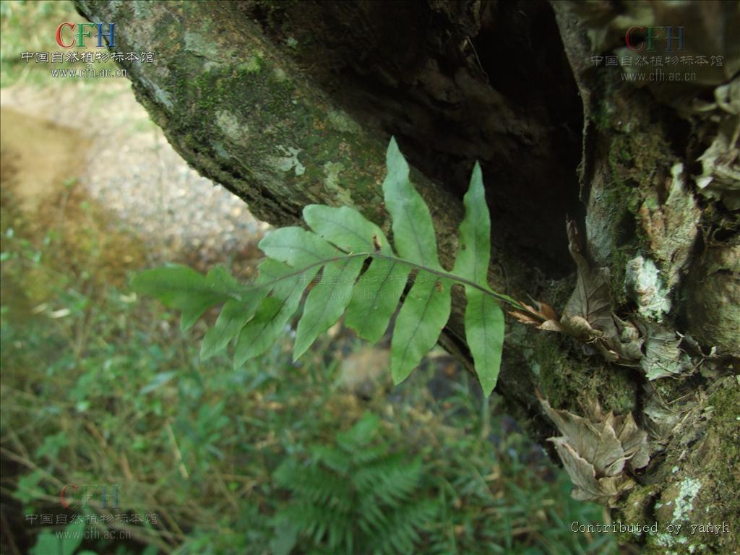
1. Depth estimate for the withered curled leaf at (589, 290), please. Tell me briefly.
45.0 cm from the camera.
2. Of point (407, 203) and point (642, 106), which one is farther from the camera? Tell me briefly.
Probably point (407, 203).
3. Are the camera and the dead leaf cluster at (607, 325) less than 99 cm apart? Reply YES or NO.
YES
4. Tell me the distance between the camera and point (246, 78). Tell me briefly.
About 48.2 cm from the camera.
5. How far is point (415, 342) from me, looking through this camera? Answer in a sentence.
Point (415, 342) sits about 45.3 cm away.
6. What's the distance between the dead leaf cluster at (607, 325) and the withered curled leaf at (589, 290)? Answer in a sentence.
The distance is about 2.3 cm.
